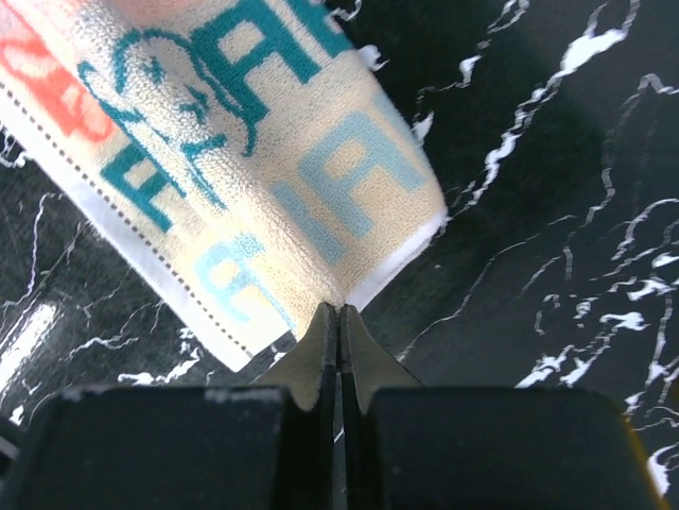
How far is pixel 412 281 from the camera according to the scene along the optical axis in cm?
21.6

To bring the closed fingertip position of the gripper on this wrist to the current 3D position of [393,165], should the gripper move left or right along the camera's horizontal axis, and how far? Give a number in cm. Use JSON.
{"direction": "right", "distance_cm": 2.3}

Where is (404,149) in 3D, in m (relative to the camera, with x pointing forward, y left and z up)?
(0.177, -0.026, 0.047)

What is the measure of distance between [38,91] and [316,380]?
20.0cm

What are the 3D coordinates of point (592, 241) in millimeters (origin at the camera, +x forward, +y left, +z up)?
(207, -125, 9)

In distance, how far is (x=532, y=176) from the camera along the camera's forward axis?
201 mm

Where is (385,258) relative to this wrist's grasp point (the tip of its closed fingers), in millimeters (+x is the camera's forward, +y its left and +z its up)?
(24, -19, 20)

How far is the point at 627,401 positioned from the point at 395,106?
20.4 cm

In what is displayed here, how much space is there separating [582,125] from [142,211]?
0.215 meters

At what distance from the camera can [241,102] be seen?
0.168 m

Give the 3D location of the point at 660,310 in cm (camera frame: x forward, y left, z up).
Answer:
(21.5, -16.6, -2.7)

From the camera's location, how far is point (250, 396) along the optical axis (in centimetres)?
3.4

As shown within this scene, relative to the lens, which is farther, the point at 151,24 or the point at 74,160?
the point at 74,160

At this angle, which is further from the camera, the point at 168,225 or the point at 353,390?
the point at 168,225

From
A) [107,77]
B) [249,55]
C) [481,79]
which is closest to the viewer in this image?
[107,77]

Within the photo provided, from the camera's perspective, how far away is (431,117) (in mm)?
195

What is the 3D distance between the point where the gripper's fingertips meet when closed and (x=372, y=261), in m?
0.032

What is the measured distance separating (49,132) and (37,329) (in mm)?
112

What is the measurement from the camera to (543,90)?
0.191m

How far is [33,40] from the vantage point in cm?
18.2

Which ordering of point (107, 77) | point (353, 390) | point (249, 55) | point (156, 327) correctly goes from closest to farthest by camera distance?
point (353, 390) < point (107, 77) < point (249, 55) < point (156, 327)

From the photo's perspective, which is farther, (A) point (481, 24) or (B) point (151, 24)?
(A) point (481, 24)

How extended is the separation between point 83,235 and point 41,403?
4.32 inches

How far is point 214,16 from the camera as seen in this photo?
0.544 ft

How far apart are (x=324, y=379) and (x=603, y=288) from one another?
19.0 centimetres

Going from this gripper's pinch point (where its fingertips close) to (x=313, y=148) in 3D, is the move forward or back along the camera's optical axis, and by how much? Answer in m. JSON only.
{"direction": "forward", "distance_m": 0.023}

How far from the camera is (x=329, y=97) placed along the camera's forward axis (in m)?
0.173
